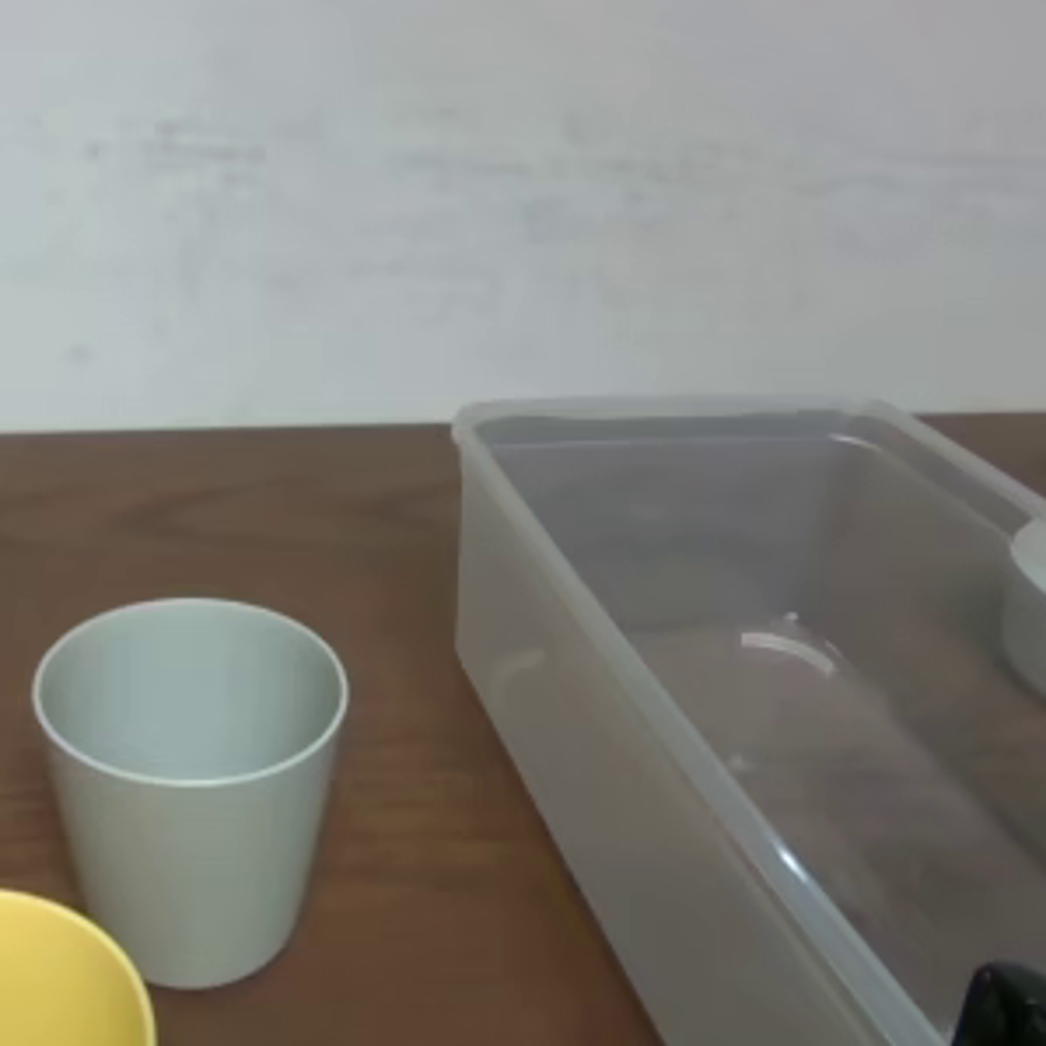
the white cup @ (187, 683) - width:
7 centimetres
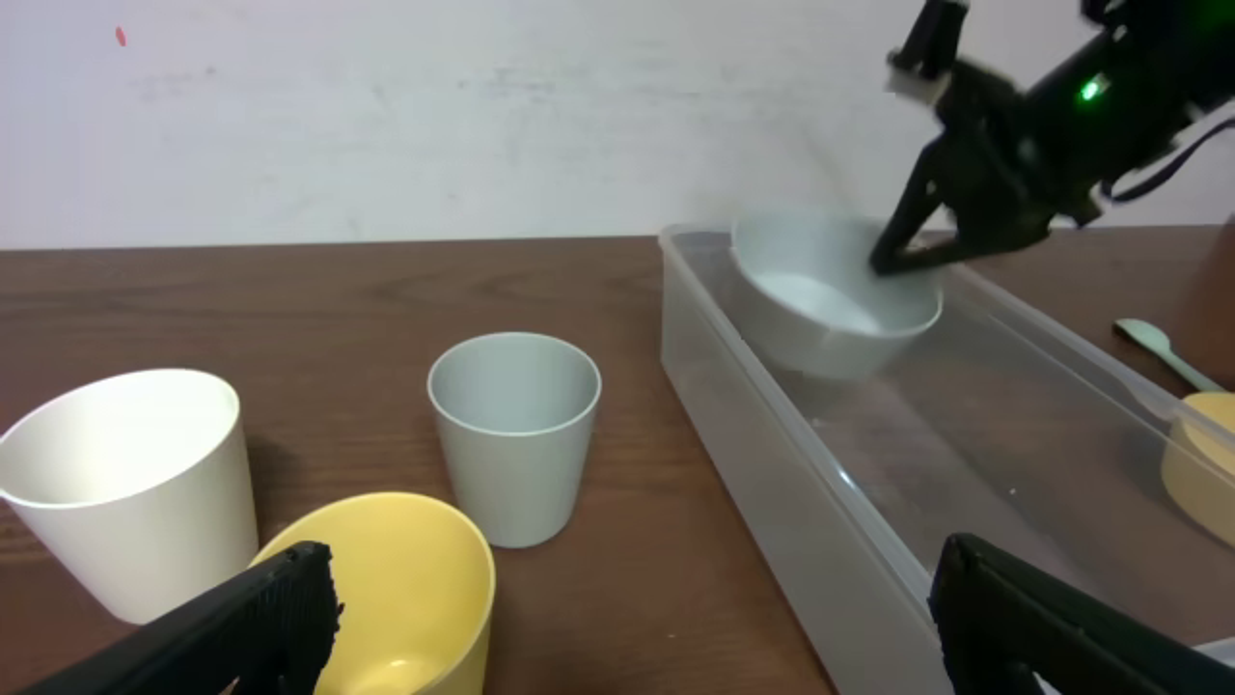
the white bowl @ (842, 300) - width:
12 centimetres
